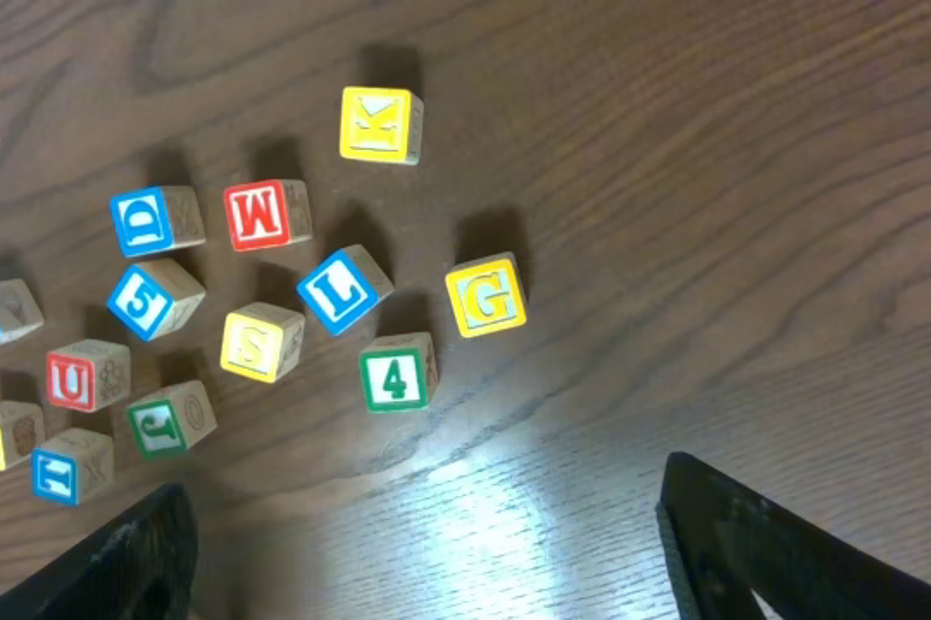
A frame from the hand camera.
Question: Please work out how wide the yellow-faced cube @ [481, 281] is.
A) 1.2 in
B) 4.9 in
C) 10.0 in
D) 2.4 in
Answer: A

